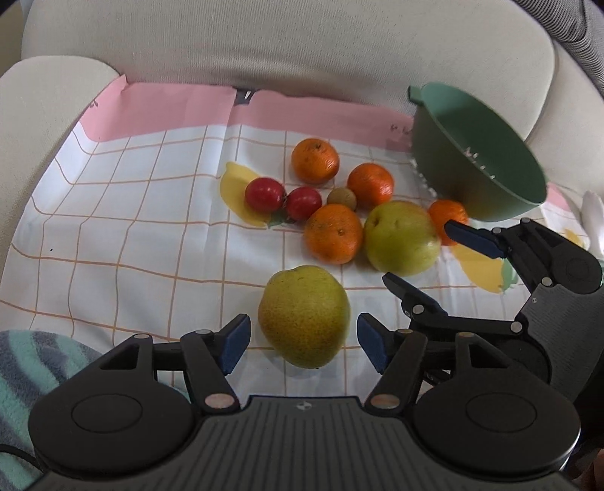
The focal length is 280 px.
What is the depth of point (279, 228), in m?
0.243
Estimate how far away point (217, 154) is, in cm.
25.7
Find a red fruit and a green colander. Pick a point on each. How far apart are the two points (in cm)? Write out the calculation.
Red fruit: pixel (302, 201), depth ≈ 22.9 cm
Green colander: pixel (495, 190), depth ≈ 21.0 cm
Offset in the image plane ≈ 17.7 cm
Depth offset = 22.9 − 21.0 = 1.9 cm
Distance = √(offset in the image plane² + depth offset²) = √(17.7² + 1.9²) = 17.8 cm
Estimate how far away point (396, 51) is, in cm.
31.0
